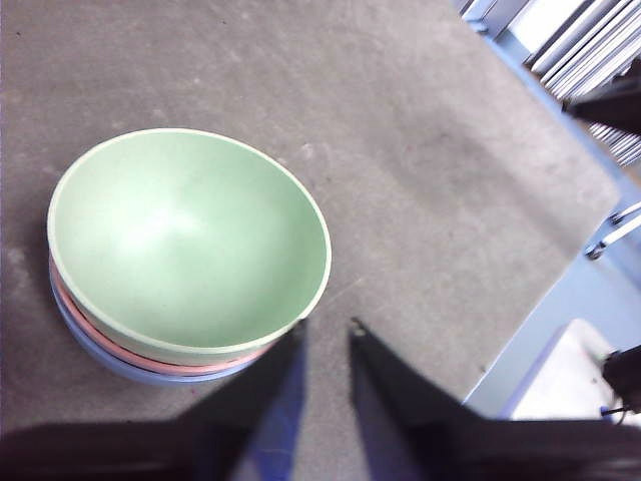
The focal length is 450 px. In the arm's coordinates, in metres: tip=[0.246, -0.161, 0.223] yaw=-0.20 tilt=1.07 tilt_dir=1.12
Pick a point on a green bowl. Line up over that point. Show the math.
Green bowl: pixel (190, 248)
Spot straight below the gripper: (186, 475)
Error right in the image ~ -0.029 m
Error up in the image ~ 0.153 m
Image right, in the arm's axes = (cos(yaw), sin(yaw)) = (cos(-0.20), sin(-0.20)) = (0.980, -0.199)
Image up, in the arm's axes = (-sin(yaw), cos(yaw)) = (0.199, 0.980)
Move = error right * image right + error up * image up = -0.029 * (0.980, -0.199) + 0.153 * (0.199, 0.980) = (0.002, 0.156) m
New position = tip + move = (0.246, -0.161) + (0.002, 0.156) = (0.248, -0.005) m
Length of the move = sqrt(0.002**2 + 0.156**2) = 0.156 m
Lined up before moving (within 0.02 m)? 0.156 >= 0.02, so no
